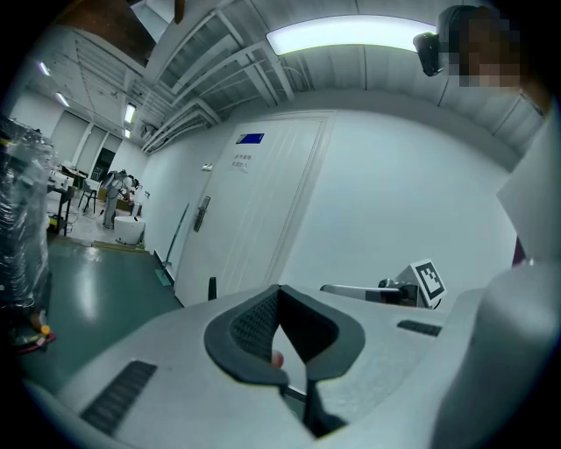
i need the depth for point column 261, row 147
Round it. Reply in plain English. Answer: Depth: 105 cm.
Is point column 351, row 242 more than 30 cm from where the picture was taken? Answer: yes
How far into the scene is the nozzle at column 212, row 287, counting from the camera? Round it. Reply in plain English. Answer: Close to 48 cm.
what depth is point column 326, row 177 at
Round it. Reply in plain English. Answer: Somewhere near 80 cm.
